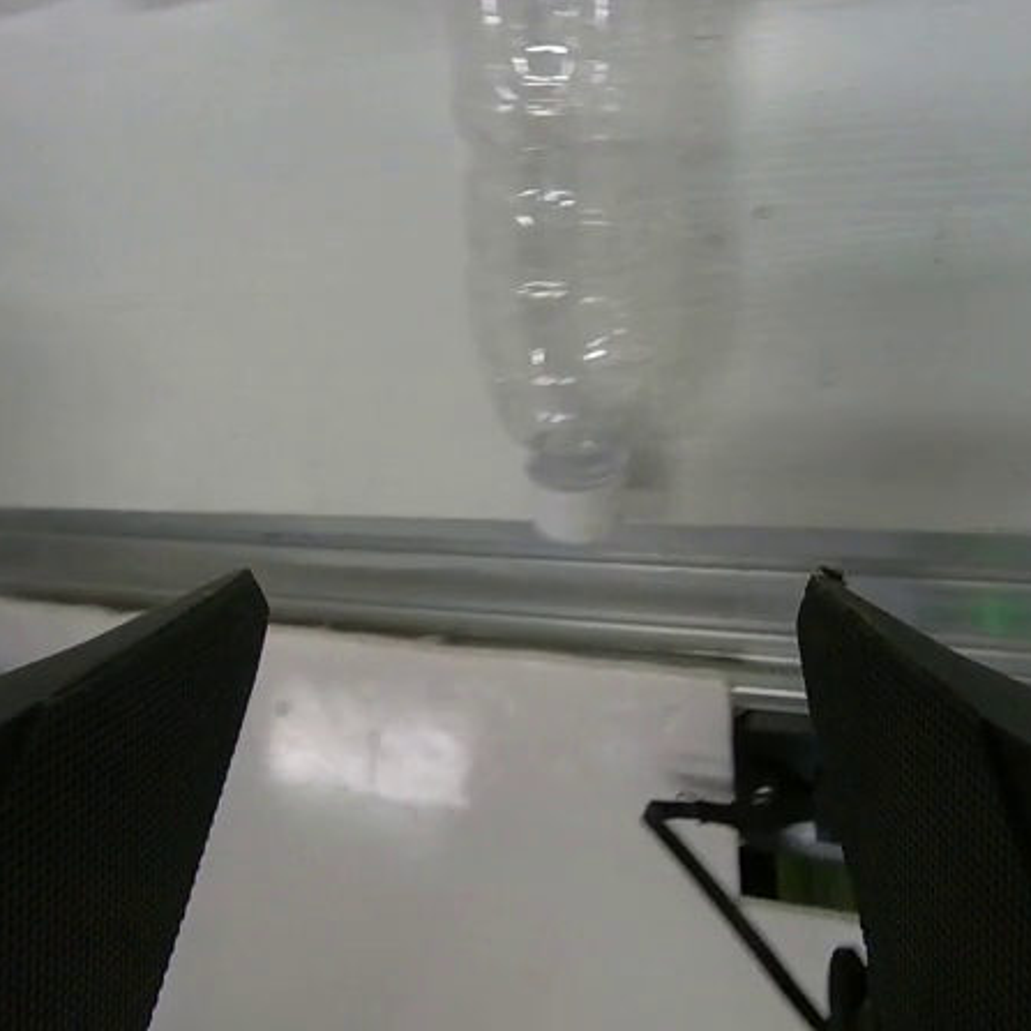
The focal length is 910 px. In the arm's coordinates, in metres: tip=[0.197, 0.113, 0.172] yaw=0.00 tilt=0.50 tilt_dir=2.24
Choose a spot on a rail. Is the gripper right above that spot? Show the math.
Rail: at (291, 550)
Spot straight below the gripper: (713, 314)
Offset right in the image ≈ -0.172 m
Offset up in the image ≈ -0.124 m
Image right, in the arm's axes = (cos(yaw), sin(yaw)) = (cos(0.00), sin(0.00)) = (1.000, 0.000)
Image up, in the arm's axes = (-sin(yaw), cos(yaw)) = (0.000, 1.000)
Move = offset right · image right + offset up · image up = -0.172 · (1.000, 0.000) + (-0.124) · (0.000, 1.000) = (-0.172, -0.124) m
Target = tip + move = (0.197, 0.113) + (-0.172, -0.124) = (0.025, -0.011) m
Length of the move = √((-0.172)² + (-0.124)²) = 0.212 m
Lined up (within 0.02 m)? 0.212 ≥ 0.02, so no
